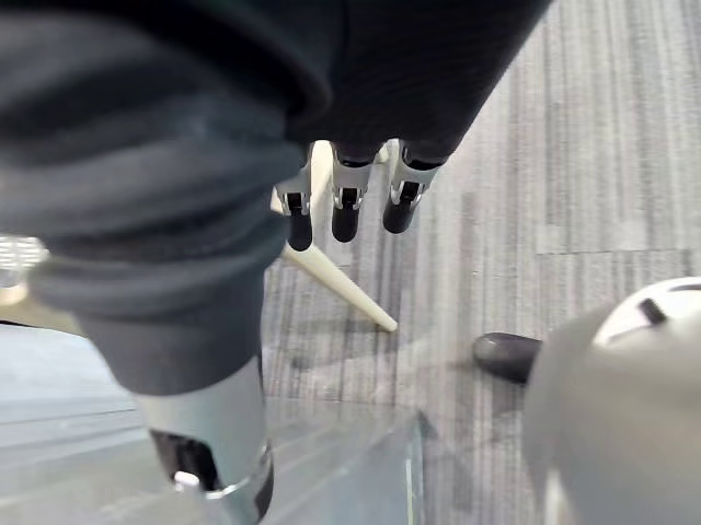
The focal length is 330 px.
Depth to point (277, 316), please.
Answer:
0.711 m
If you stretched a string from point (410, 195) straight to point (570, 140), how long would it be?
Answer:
0.597 m
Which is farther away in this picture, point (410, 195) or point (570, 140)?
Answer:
point (570, 140)
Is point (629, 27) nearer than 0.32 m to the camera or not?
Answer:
no
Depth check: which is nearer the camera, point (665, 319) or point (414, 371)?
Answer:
point (665, 319)
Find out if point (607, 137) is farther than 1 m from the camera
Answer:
no
